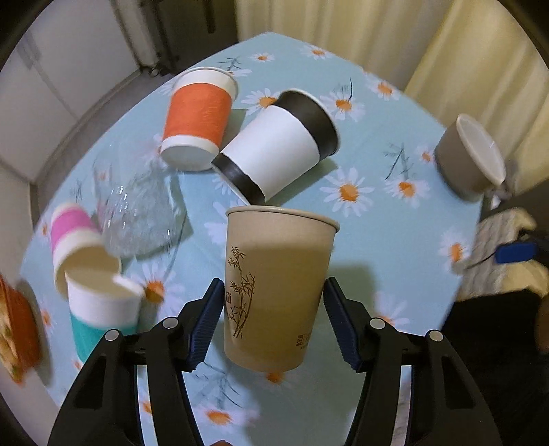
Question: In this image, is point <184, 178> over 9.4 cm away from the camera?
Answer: Yep.

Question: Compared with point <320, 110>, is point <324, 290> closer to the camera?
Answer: Yep.

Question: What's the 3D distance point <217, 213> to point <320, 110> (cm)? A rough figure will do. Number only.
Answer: 13

